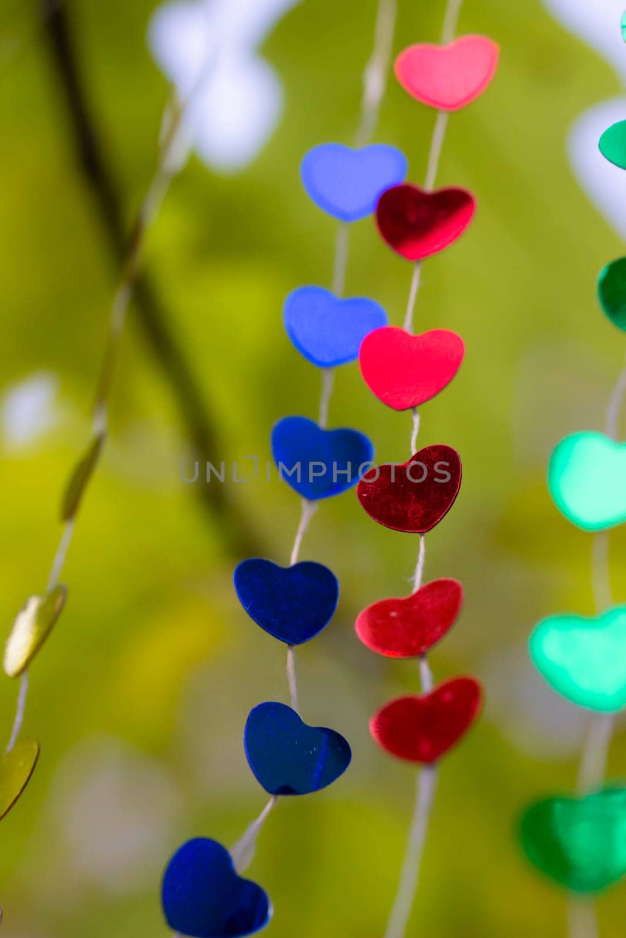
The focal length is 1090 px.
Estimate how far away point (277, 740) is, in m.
0.293
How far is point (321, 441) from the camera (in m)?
0.337
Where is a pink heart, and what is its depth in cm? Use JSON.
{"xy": [409, 364], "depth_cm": 31.2}
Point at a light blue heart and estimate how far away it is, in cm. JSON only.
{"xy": [351, 177], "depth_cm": 35.3}
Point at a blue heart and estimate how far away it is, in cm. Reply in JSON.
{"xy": [292, 751], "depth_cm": 29.2}
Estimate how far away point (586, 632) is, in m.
0.287
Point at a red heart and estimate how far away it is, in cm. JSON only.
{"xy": [428, 720], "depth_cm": 26.9}
